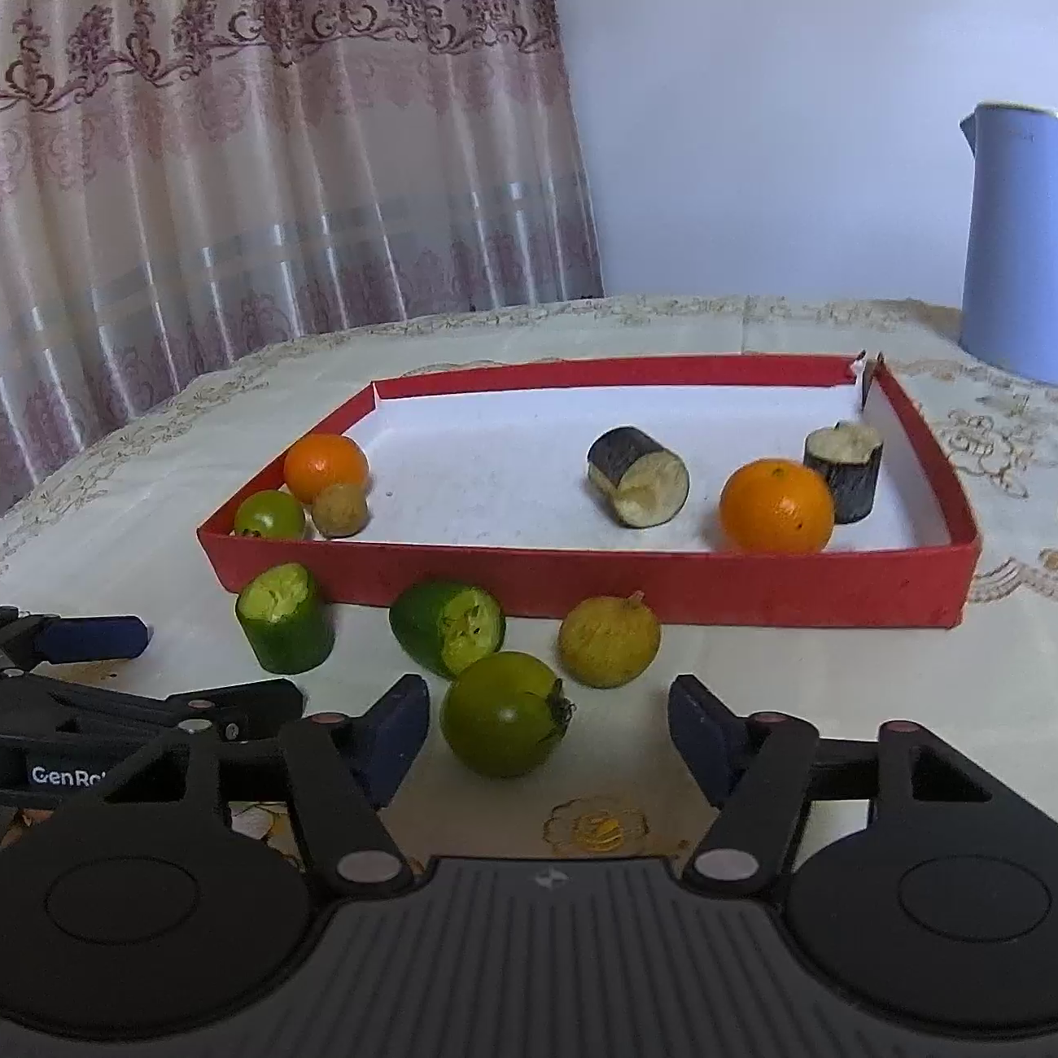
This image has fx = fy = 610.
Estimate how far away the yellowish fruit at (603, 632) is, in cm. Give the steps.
Physical span ≈ 2.9 cm
Opposite edges: (582, 600), (634, 679)
Span in the image = √((634 − 582)² + (679 − 600)²) = 95 px
Distance = focal length × physical span / span in the image = 610 × 2.9 / 95 = 18.6 cm
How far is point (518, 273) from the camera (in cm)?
124.6
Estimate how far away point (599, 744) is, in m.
0.165
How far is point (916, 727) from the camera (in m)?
0.081
